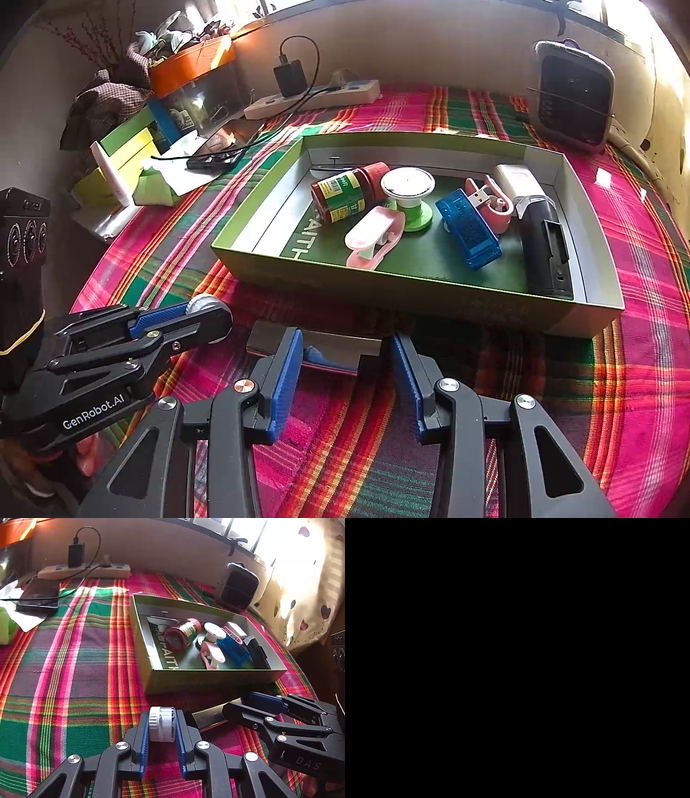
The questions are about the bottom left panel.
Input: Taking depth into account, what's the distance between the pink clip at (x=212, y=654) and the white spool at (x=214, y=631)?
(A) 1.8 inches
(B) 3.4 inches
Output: (A) 1.8 inches
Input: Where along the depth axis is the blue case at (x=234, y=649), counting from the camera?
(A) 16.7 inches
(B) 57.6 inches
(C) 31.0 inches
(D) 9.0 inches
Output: (D) 9.0 inches
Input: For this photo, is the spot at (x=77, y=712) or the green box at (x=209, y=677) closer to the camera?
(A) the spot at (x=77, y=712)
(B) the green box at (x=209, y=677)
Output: (A) the spot at (x=77, y=712)
